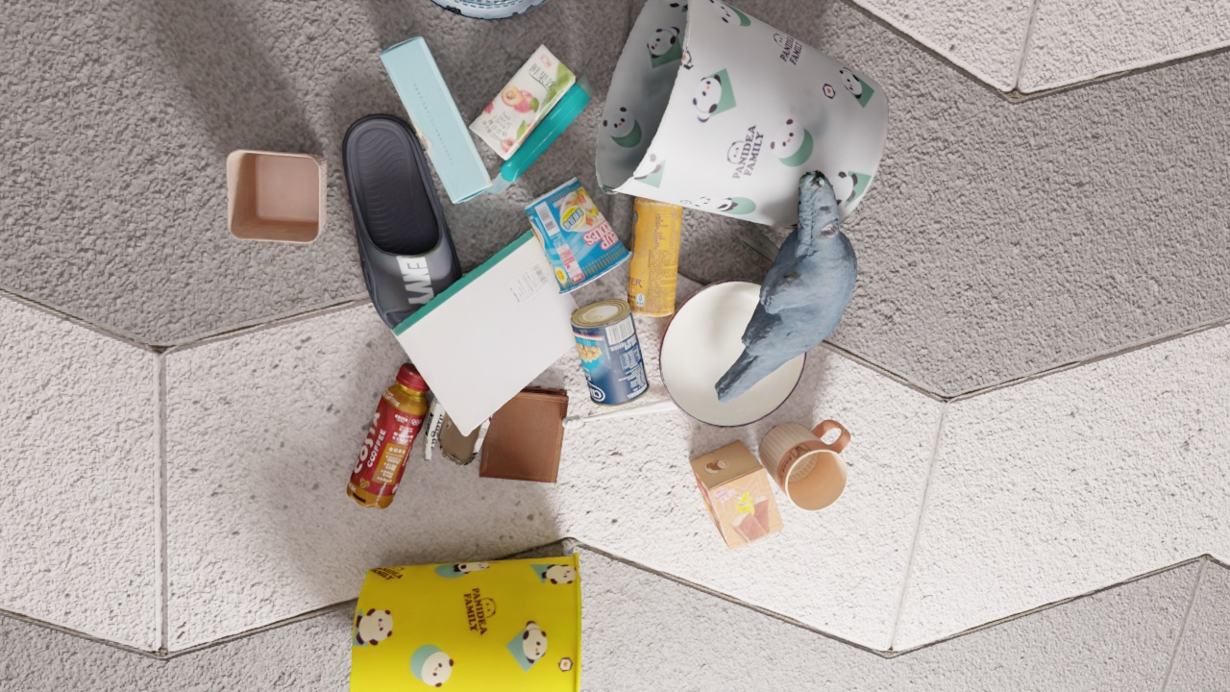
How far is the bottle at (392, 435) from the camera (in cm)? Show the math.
Opposite edges: (416, 369), (363, 506)
Real size ≈ 17.6 cm
Size in the image = √((416 - 363)² + (506 - 369)²) = 147 px
Focal length ≈ 880 px
Depth = focal length × real size / size in the image = 880 × 17.6 / 147 = 105.4 cm
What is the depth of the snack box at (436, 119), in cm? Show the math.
Opposite edges: (399, 42), (474, 197)
Real size ≈ 18.7 cm
Size in the image = √((474 - 399)² + (197 - 42)²) = 172 px
Depth = focal length × real size / size in the image = 880 × 18.7 / 172 = 95.7 cm
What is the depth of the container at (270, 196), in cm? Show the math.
Opposite edges: (227, 196), (326, 196)
Real size ≈ 10.5 cm
Size in the image = 326 - 227 = 99 px
Depth = focal length × real size / size in the image = 880 × 10.5 / 99 = 93.3 cm
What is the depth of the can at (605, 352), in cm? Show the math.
Opposite edges: (597, 301), (622, 404)
Real size ≈ 12.7 cm
Size in the image = √((622 - 597)² + (404 - 301)²) = 106 px
Depth = focal length × real size / size in the image = 880 × 12.7 / 106 = 105.4 cm
